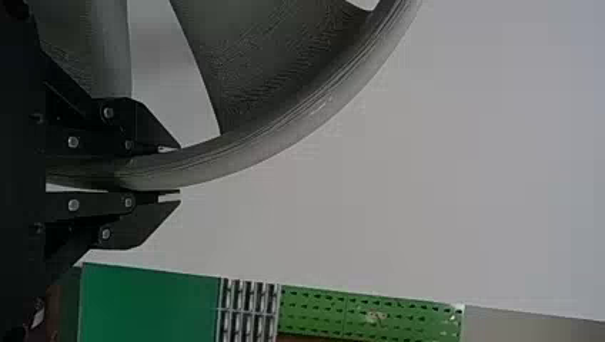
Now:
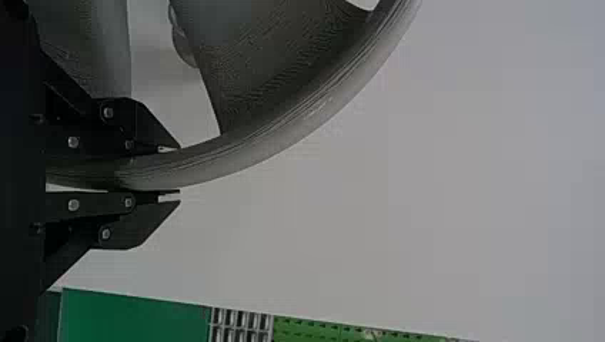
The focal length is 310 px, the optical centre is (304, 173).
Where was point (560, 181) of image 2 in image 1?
[564, 149]
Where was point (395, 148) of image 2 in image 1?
[403, 120]
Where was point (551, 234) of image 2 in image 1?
[555, 201]
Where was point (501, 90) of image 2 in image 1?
[507, 60]
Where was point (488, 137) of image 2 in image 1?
[494, 107]
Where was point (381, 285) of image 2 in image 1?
[391, 254]
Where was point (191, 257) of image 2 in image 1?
[206, 230]
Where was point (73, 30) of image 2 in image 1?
moved
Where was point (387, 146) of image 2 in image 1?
[395, 117]
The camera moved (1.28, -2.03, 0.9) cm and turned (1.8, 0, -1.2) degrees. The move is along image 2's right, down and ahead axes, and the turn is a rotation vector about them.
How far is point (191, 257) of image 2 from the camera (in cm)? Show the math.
Same point in image 1: (206, 230)
Lens distortion: small
With the camera's turn undone = (206, 230) rotated by (-1.8, 0, 1.2) degrees = (204, 238)
Shift in y = 238 - 257 = -19 px
Pixels from centre = 238 - 173 = 65 px
Depth = (focal length · move down - pixels from centre · move ahead) / shift = (310 · (-2.03) - 65 · 0.9) / (-19) = (-629.3 - 58.5) / (-19) = -687.8 / (-19) = 36.2 cm
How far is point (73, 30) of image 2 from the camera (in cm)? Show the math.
Same point in image 1: it moved, so can't triangulate
Depth ≈ 13.7 cm
